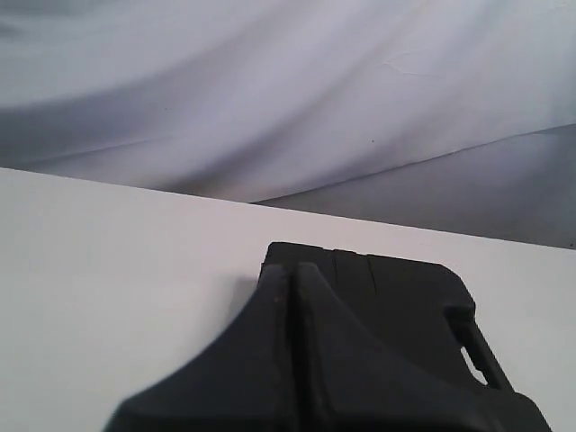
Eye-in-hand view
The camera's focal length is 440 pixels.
<question>The point at (52, 289) vs the point at (32, 366): is the first one nearer the camera?</question>
<answer>Nope.</answer>
<question>The point at (501, 161) vs the point at (501, 283): is the first one nearer the camera?</question>
<answer>Nope.</answer>
<question>What's the 3D distance the point at (32, 366) to the point at (501, 161)? Give it in inches.</question>
<answer>38.0 inches.</answer>
<question>Is the point at (164, 76) in excess of 20 inches from the lens?</question>
<answer>Yep.</answer>
